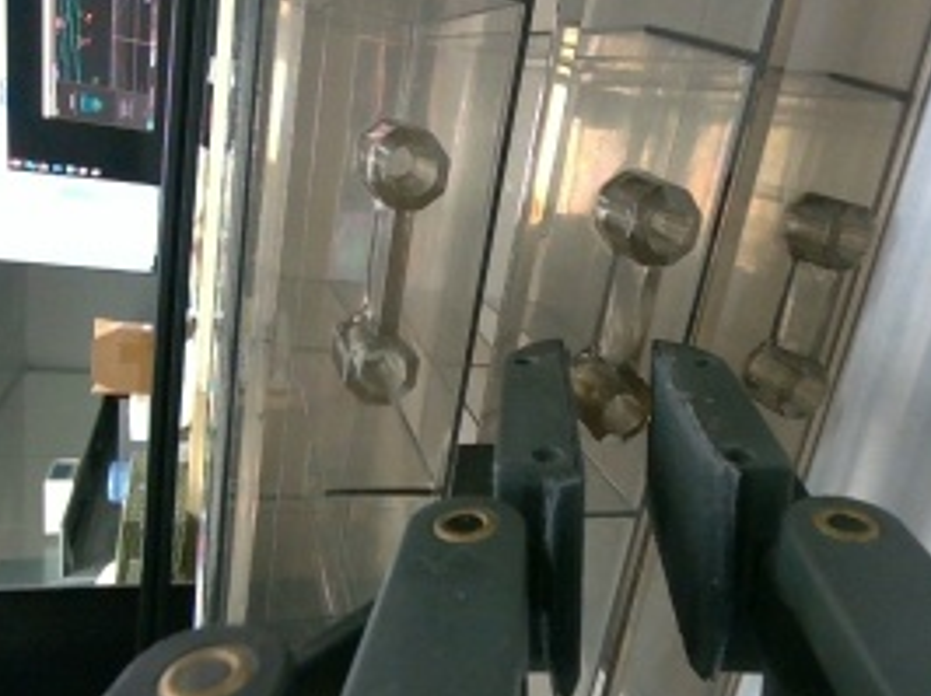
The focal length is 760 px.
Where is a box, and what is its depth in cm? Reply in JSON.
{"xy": [120, 337], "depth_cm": 186.0}
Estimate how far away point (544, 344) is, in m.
0.097
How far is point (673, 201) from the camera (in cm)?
9.3
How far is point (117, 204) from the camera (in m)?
2.355
